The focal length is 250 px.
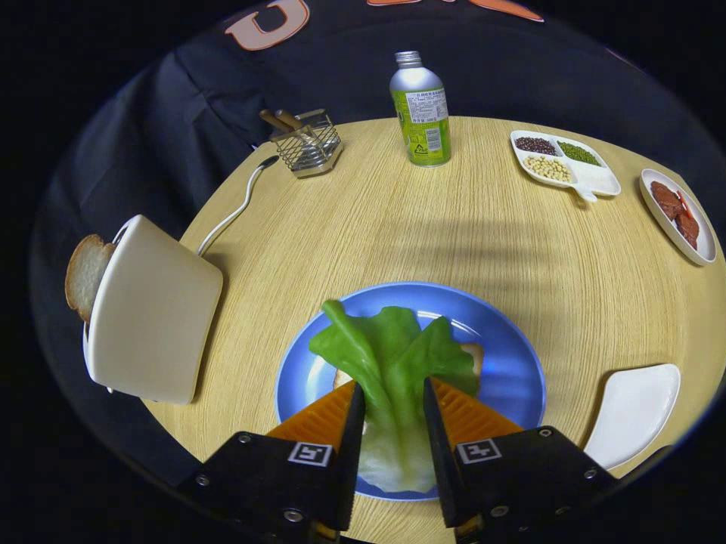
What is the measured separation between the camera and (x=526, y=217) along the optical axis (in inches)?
8.75

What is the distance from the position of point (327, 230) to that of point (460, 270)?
0.551 feet

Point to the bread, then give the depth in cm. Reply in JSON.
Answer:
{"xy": [474, 355], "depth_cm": 15.4}

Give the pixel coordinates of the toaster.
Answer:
[155, 310]

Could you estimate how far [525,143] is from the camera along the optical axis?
0.27 m

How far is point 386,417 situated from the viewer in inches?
4.74

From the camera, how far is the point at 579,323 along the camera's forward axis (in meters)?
0.15

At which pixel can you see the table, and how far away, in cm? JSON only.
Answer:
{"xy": [432, 227], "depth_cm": 25.4}

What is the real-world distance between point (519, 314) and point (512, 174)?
219 millimetres

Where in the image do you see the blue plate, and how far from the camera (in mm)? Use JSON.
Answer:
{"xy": [507, 332], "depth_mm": 147}

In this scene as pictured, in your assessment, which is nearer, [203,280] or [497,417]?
[497,417]

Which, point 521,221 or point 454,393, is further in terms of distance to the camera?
point 521,221

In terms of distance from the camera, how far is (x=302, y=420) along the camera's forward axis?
0.09m

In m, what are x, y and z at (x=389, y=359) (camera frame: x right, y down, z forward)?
(0.016, 0.063, 0.148)

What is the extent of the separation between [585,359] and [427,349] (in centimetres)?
14.4

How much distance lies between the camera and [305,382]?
0.19m

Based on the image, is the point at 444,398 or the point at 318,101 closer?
the point at 444,398

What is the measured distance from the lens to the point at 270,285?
282 millimetres

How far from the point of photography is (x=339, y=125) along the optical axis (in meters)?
0.50

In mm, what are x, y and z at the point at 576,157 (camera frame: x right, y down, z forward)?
(299, -201, 219)

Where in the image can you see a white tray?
[631,412]

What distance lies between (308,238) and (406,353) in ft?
0.69
